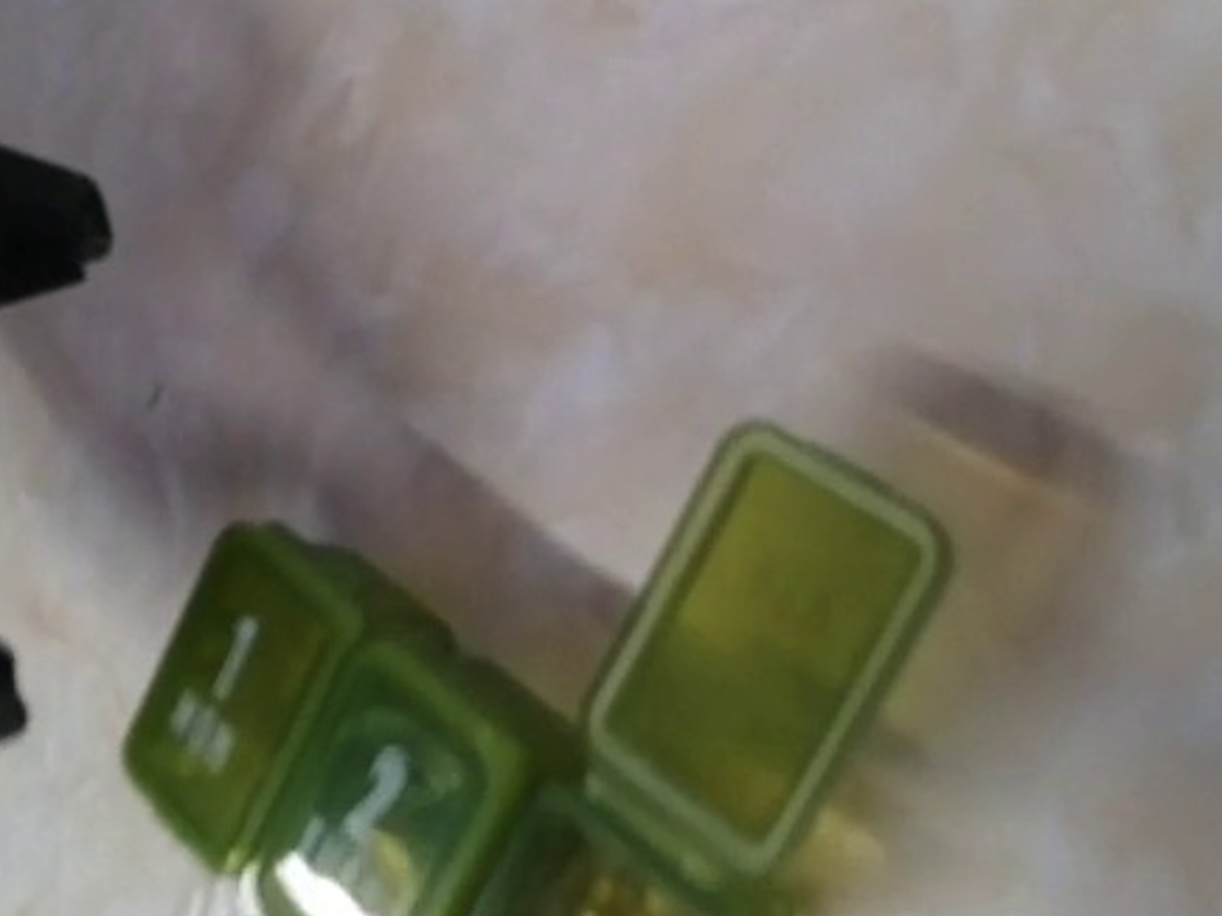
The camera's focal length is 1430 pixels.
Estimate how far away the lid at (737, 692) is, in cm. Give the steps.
Physical span ≈ 4.3 cm
Edges: (660, 840), (856, 470)
Apparent span = √((856 − 660)² + (840 − 470)²) = 419 px
Depth = focal length × physical span / apparent span = 1430 × 4.3 / 419 = 14.7 cm
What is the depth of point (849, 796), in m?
0.150
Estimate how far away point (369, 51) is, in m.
0.231
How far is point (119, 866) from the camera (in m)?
0.215
